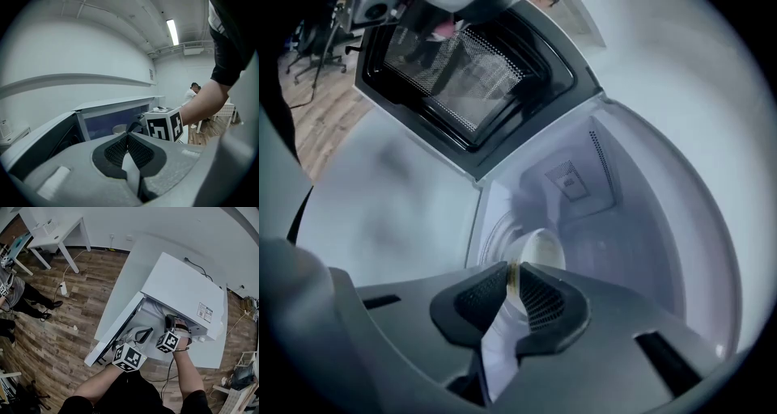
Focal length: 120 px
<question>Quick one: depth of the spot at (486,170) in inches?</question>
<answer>8.3</answer>
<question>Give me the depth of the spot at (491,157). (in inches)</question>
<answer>7.5</answer>
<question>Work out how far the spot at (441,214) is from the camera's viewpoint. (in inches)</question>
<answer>7.0</answer>
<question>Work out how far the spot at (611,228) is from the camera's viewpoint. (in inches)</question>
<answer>10.1</answer>
